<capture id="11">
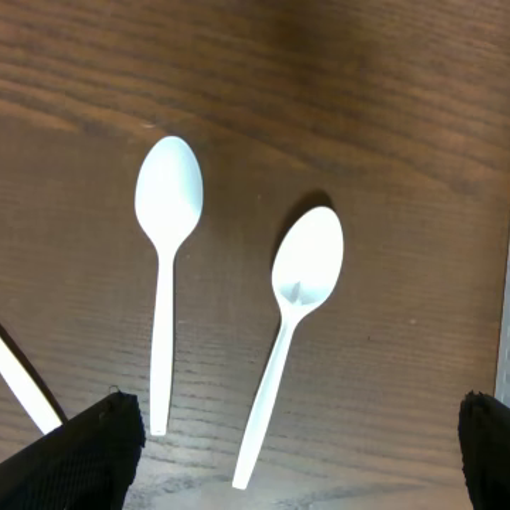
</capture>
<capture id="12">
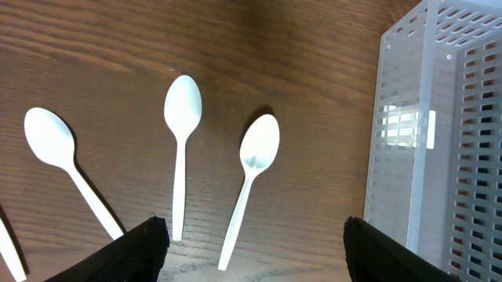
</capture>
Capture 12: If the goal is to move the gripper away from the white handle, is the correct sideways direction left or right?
right
